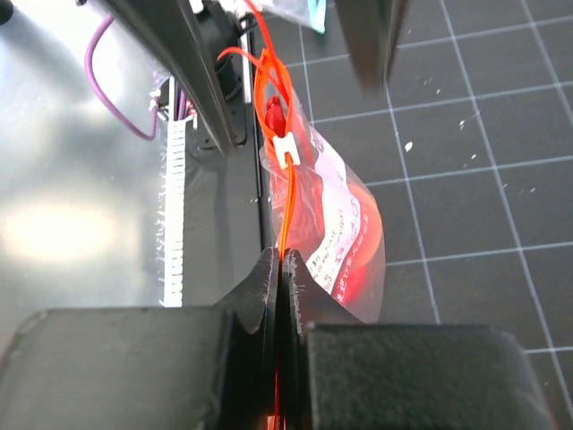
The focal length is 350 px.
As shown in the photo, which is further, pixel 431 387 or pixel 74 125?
pixel 74 125

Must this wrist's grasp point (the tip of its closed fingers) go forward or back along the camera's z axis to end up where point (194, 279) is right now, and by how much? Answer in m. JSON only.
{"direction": "forward", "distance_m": 0.293}

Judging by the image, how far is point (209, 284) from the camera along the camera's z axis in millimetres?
438

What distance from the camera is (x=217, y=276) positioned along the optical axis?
1.443ft

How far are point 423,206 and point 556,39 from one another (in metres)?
0.308

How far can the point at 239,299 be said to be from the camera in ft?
0.293

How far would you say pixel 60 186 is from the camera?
1.686 ft

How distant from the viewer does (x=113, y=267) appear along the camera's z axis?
0.462 meters

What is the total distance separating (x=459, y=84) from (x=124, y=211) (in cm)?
49.5

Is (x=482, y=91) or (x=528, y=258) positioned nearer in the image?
(x=528, y=258)

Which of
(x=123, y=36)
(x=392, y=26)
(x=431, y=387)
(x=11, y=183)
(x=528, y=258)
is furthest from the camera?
(x=123, y=36)

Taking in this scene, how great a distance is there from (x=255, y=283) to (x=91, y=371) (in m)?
0.071

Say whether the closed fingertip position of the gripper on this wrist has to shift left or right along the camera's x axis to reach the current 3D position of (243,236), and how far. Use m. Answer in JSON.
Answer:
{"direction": "left", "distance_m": 0.055}

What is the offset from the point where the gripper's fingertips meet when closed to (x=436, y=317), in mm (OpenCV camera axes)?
(170, 97, 242)

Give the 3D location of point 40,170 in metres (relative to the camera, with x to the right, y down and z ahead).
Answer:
(-0.376, -0.067, 0.527)

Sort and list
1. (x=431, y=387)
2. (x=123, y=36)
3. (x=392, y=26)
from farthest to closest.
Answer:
(x=123, y=36) > (x=392, y=26) > (x=431, y=387)

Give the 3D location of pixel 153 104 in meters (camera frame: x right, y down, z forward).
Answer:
(-0.204, -0.167, 0.529)

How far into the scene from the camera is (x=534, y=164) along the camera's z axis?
42.8cm

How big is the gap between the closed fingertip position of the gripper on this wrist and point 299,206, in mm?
35

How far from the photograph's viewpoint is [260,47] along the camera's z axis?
21.43 inches

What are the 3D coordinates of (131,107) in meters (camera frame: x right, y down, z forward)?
(-0.243, -0.166, 0.541)

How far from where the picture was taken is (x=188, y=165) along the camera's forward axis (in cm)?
49.4

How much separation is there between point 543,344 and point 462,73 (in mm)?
354

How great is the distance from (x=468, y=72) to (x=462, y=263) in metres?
0.269

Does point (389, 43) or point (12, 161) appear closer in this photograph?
point (389, 43)

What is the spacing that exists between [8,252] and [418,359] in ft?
2.020

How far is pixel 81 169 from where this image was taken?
0.518 m
